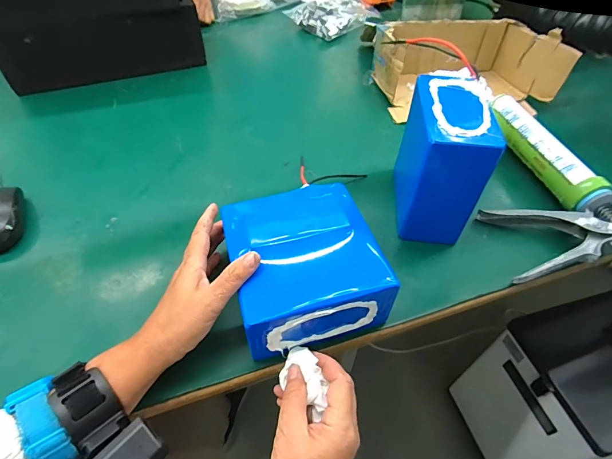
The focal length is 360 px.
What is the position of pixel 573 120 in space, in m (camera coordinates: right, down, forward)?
(0.487, -0.198, 0.658)

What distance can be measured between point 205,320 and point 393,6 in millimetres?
1045

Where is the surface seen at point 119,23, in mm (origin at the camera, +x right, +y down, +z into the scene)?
(-340, -376, 658)

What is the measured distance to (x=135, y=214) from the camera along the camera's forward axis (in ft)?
1.601

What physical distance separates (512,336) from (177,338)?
2.184 feet

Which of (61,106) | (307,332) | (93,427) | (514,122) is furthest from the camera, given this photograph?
(61,106)

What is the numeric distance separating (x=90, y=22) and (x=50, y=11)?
0.062m

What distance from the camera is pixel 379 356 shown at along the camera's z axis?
42.40 inches

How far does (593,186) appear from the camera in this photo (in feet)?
1.451

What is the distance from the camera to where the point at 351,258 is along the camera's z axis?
0.345 m

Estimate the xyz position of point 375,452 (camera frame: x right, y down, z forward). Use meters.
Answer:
(0.192, 0.618, 1.001)

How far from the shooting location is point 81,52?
2.222 feet

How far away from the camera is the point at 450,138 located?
13.64 inches

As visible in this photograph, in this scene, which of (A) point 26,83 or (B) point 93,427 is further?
(A) point 26,83

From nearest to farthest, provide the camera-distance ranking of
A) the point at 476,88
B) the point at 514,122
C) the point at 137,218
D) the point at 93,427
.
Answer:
the point at 93,427 → the point at 476,88 → the point at 137,218 → the point at 514,122

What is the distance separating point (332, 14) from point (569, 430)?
99.0 cm

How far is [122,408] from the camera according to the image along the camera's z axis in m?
0.286

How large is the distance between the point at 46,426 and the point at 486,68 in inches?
34.98

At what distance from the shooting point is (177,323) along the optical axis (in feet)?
0.989

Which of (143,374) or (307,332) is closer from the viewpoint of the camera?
(143,374)

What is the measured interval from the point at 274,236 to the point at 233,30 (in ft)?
2.607

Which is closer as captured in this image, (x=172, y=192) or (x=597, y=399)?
(x=172, y=192)

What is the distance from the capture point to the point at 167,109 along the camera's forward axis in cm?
66.6
